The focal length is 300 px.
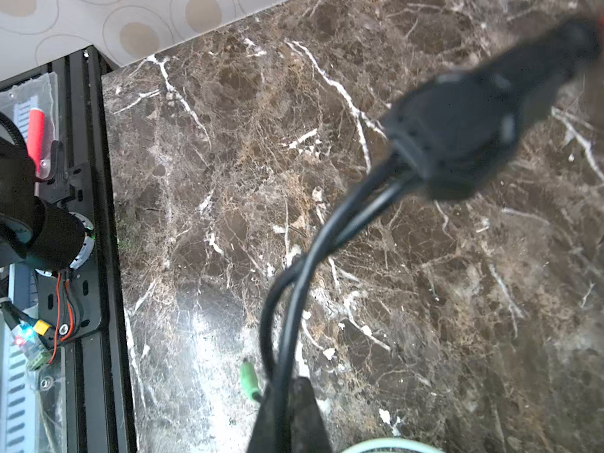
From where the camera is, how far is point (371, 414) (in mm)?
256

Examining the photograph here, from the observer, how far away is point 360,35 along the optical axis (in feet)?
1.31

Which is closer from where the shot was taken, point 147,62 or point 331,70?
point 331,70

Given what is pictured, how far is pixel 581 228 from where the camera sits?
0.29 metres

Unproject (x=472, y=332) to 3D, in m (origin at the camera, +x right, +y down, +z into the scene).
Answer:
(0.148, 0.087, 0.269)

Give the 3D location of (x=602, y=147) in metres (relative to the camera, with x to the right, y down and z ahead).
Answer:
(0.301, -0.075, 0.314)

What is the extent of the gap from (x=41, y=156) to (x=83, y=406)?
295 millimetres

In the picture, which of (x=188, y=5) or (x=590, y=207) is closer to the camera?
(x=590, y=207)

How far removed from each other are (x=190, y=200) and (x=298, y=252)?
0.14 metres

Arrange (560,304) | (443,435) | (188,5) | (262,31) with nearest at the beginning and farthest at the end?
(443,435) → (560,304) → (262,31) → (188,5)

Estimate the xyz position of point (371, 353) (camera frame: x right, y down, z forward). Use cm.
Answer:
(6.2, 10.6, 27.1)

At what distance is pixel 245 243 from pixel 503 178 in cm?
27.2

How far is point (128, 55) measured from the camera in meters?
0.48

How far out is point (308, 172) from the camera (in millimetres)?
339

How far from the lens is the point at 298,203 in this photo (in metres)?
0.33

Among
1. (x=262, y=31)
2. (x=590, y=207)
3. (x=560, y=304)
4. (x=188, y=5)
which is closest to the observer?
(x=560, y=304)

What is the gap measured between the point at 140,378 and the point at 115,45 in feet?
1.54

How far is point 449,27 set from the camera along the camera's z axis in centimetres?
38.8

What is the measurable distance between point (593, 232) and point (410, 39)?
282 millimetres

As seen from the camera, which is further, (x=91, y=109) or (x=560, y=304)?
(x=91, y=109)

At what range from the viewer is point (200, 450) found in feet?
0.85

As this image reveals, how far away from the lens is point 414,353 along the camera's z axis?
0.27m

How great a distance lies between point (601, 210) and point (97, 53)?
669mm
